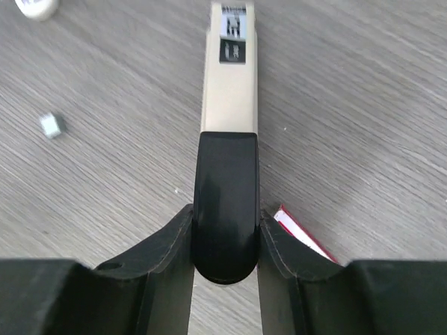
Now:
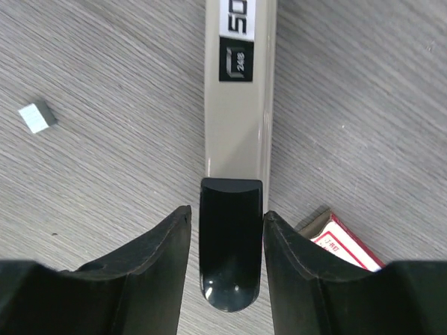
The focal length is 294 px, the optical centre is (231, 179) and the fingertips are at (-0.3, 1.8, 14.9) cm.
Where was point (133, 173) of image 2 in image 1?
[118, 173]
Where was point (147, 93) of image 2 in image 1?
[135, 107]
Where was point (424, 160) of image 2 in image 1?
[358, 156]
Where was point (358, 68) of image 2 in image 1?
[291, 82]
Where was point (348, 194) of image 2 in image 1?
[297, 189]
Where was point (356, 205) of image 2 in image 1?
[306, 201]
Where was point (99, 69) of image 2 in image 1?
[103, 91]
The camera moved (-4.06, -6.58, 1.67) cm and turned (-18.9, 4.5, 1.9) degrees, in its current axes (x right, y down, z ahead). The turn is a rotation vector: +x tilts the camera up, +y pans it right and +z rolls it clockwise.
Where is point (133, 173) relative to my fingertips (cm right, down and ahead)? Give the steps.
In image 1: (118, 173)
Lens distortion: small
With the camera's turn undone = (118, 173) rotated by (18.9, -4.5, -1.9) degrees = (80, 74)
Shift in y = 74 - 173 = -99 px
Pixels from centre = 74 - 179 = -105 px
Depth = (focal length · move down - pixels from centre · move ahead) / shift = (294 · (-6.58) - (-105) · 1.67) / (-99) = (-1934.52 - (-175.35)) / (-99) = -1759.17 / (-99) = 17.8 cm
Right of the camera = (x - centre x) · depth / focal length = (133 - 231) · 17.8 / 294 = -5.9 cm
Down from the camera = (y - centre y) · depth / focal length = (173 - 179) · 17.8 / 294 = -0.4 cm
Offset = (right, down, depth) - fingertips = (-5.9, -0.4, 17.8) - (-0.3, 1.8, 14.9) = (-5.6, -2.2, 2.9) cm
If I closed now, would that point be between the fingertips? no
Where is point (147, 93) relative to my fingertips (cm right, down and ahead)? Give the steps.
In image 1: (135, 107)
Lens distortion: small
With the camera's turn undone = (135, 107) rotated by (18.9, -4.5, -1.9) degrees = (87, -10)
Shift in y = -10 - 93 = -103 px
Pixels from centre = -10 - 179 = -189 px
Depth = (focal length · move down - pixels from centre · move ahead) / shift = (294 · (-6.58) - (-189) · 1.67) / (-103) = (-1934.52 - (-315.63)) / (-103) = -1618.89 / (-103) = 15.7 cm
Right of the camera = (x - centre x) · depth / focal length = (147 - 231) · 15.7 / 294 = -4.5 cm
Down from the camera = (y - centre y) · depth / focal length = (93 - 179) · 15.7 / 294 = -4.6 cm
Offset = (right, down, depth) - fingertips = (-4.5, -4.6, 15.7) - (-0.3, 1.8, 14.9) = (-4.2, -6.4, 0.8) cm
If I closed now, would that point be between the fingertips? no
